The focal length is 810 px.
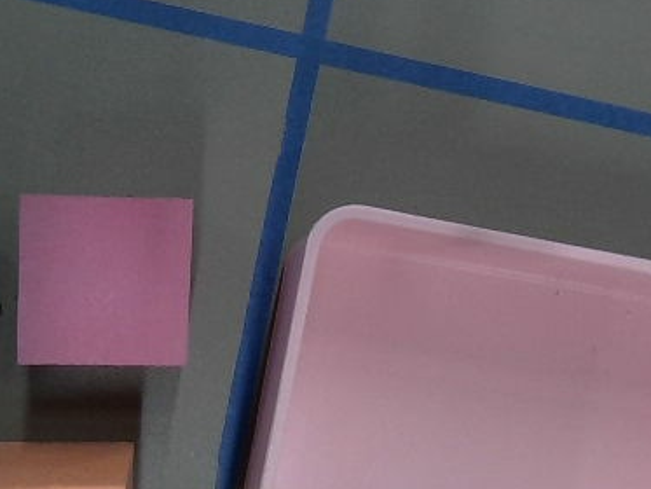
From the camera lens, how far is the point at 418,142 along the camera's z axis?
36.0cm

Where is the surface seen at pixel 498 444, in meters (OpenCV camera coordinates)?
(0.078, 0.090, 0.366)

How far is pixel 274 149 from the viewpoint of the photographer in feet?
1.14

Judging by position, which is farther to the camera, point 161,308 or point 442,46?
point 442,46

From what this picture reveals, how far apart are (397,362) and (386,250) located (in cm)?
5.0

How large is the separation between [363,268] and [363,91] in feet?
0.25

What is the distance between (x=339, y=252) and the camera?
35.0cm

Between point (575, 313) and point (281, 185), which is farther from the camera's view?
point (575, 313)

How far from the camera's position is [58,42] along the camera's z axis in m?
0.33

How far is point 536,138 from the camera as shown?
1.215ft

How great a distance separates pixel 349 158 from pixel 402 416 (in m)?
0.12

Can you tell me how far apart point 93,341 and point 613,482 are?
24.8 centimetres

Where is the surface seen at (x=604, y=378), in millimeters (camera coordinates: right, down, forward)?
(126, 61, 375)

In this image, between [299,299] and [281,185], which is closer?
[299,299]

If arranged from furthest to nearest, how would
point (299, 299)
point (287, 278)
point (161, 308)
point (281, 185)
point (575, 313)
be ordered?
point (575, 313), point (281, 185), point (287, 278), point (161, 308), point (299, 299)

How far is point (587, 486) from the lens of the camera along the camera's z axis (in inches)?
14.73

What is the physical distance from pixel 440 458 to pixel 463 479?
1.5cm

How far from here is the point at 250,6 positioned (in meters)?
0.34

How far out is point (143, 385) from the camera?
0.34 metres

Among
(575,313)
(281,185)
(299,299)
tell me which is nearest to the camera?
(299,299)

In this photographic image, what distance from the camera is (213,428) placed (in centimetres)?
34.5

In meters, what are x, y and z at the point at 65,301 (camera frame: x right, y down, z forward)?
(-0.091, 0.020, 0.274)

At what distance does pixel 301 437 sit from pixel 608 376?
0.14 m
